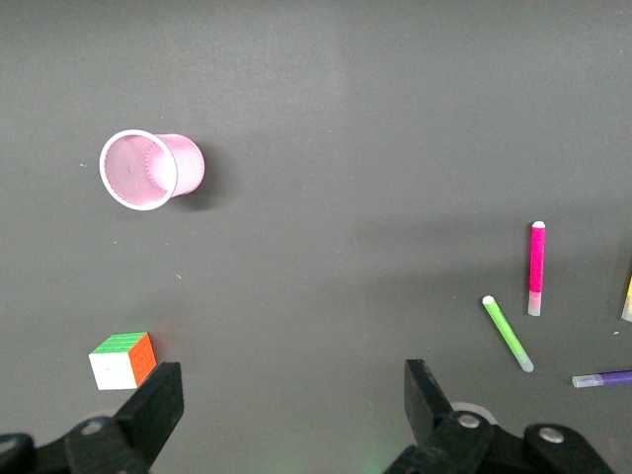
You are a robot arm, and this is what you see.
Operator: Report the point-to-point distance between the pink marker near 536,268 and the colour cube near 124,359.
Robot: 58.7 cm
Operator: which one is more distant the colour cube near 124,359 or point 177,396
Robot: The colour cube near 124,359
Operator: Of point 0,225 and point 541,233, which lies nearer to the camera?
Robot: Point 541,233
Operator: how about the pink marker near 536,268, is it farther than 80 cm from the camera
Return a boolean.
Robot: False
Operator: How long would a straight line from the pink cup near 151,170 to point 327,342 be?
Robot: 34.8 cm
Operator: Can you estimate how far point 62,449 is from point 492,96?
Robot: 51.4 cm
